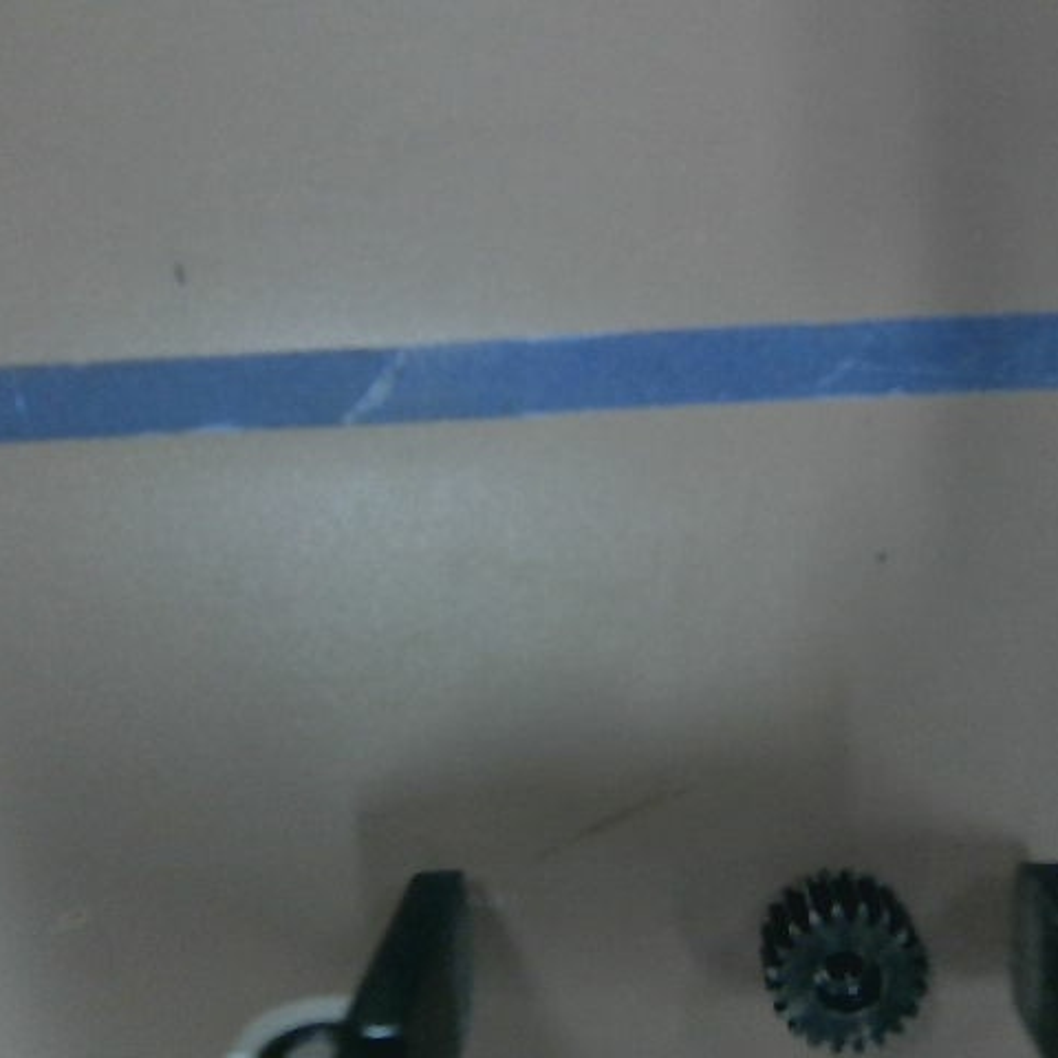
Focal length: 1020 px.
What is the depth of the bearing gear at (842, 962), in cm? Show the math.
True span ~ 2.3 cm
Opposite edges: (771, 998), (912, 927)
Span in the image = sqrt((912 - 771)**2 + (998 - 927)**2) = 158 px
Distance = focal length * true span / span in the image = 1020 * 2.3 / 158 = 14.8 cm
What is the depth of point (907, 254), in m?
0.142
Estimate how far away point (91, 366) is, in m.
0.142
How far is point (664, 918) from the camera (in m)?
0.150
